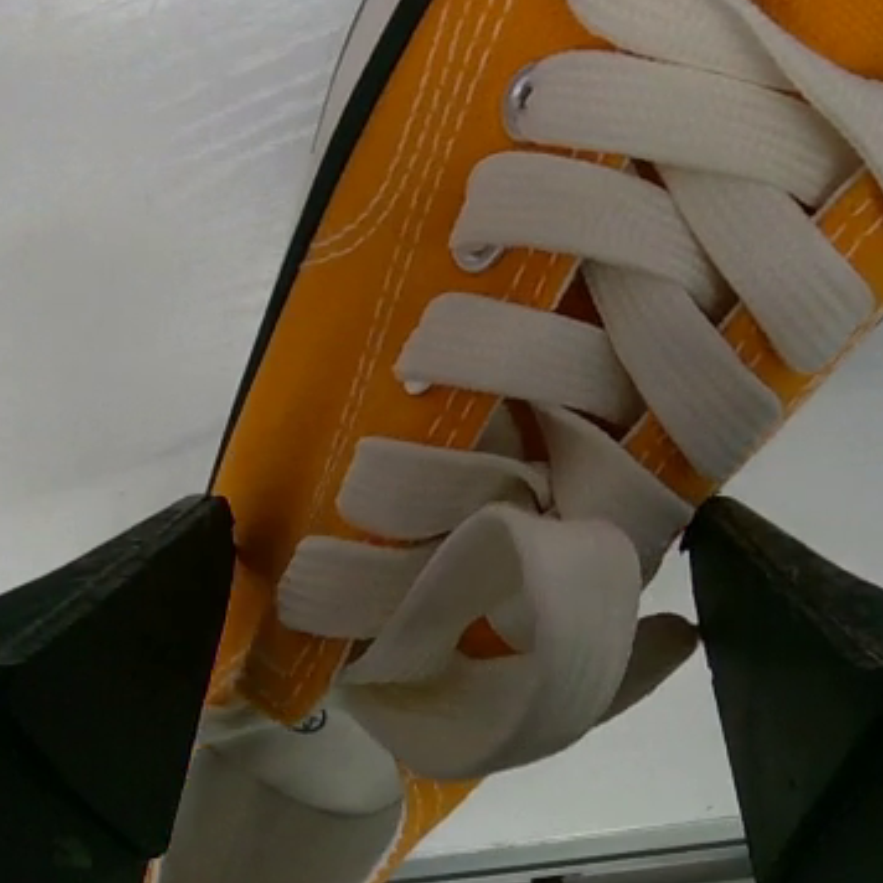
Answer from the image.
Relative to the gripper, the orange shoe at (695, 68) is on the right.
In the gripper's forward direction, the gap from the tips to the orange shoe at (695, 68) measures 0.5 in.
